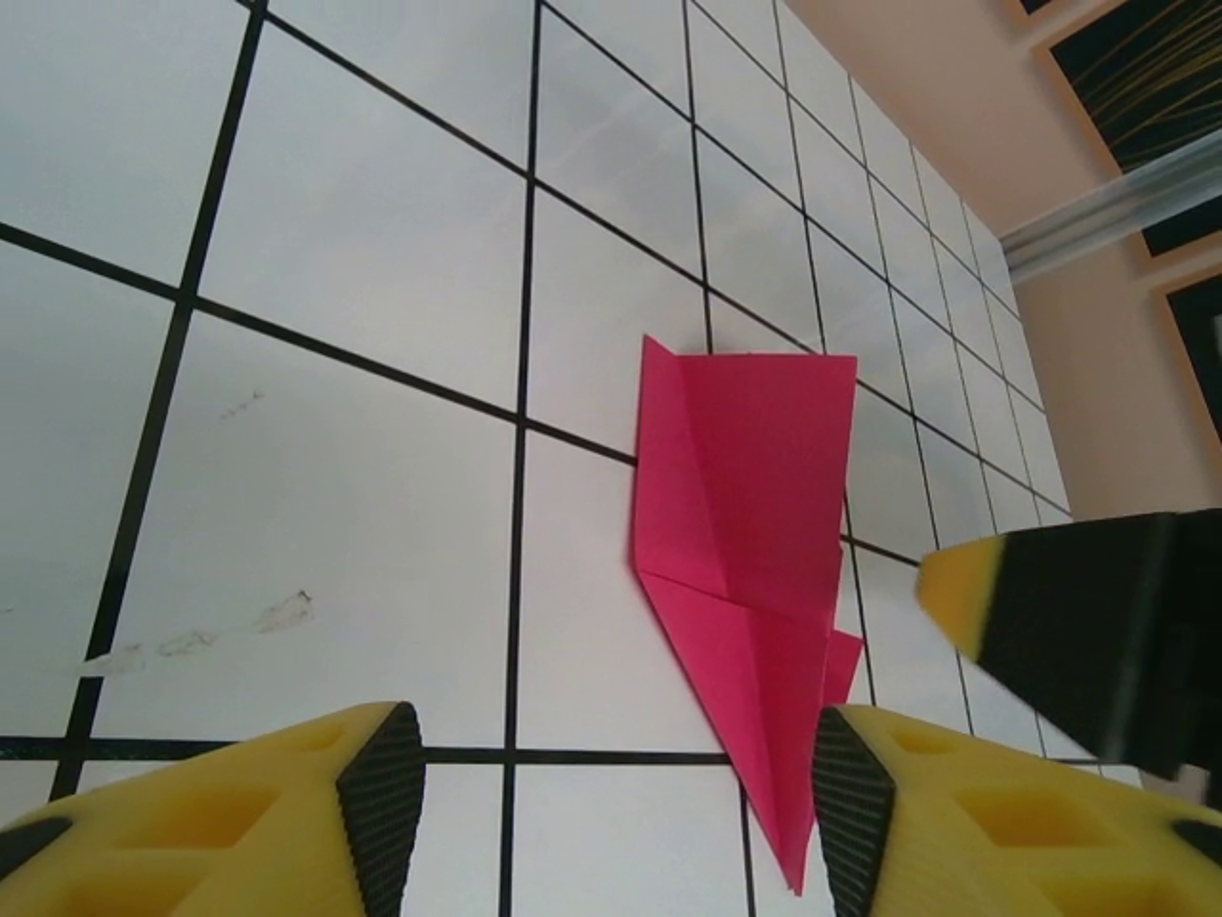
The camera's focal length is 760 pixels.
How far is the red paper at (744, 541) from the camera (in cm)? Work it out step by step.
Real size ≈ 16.1 cm
Edges: (741, 356), (750, 803)
Size in pixels = sqrt((750 - 741)^2 + (803 - 356)^2) = 447 px
Distance = focal length * real size / size in pixels = 760 * 16.1 / 447 = 27.4 cm
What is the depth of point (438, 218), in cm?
24.2
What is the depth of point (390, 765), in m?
0.085
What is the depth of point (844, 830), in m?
0.084
